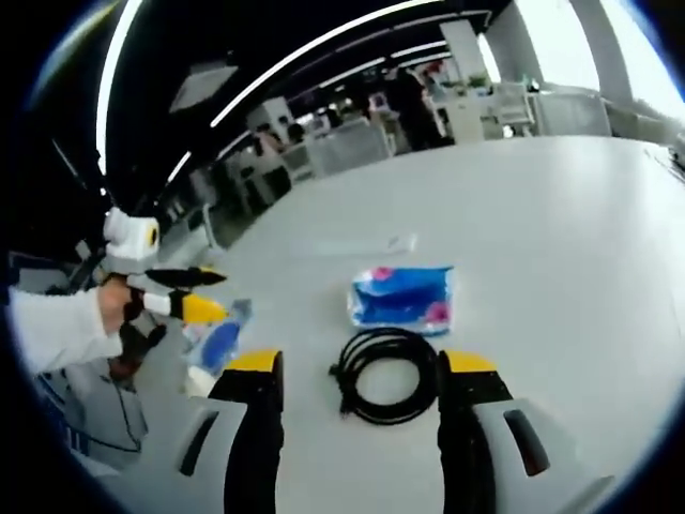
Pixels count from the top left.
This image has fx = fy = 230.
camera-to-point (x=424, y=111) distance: 2.25 m
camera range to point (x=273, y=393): 0.07 m
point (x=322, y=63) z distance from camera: 2.59 m
